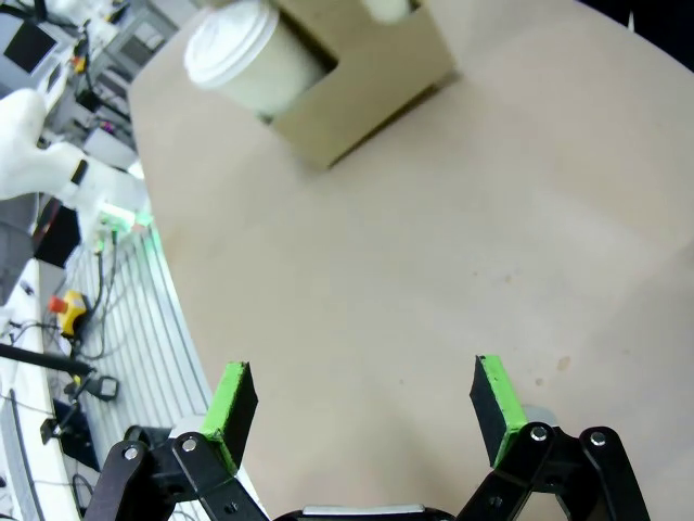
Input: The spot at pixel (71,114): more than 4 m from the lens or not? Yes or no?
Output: No.
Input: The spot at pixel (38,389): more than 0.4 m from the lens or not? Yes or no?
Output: Yes.
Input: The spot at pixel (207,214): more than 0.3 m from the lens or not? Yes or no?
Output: Yes.
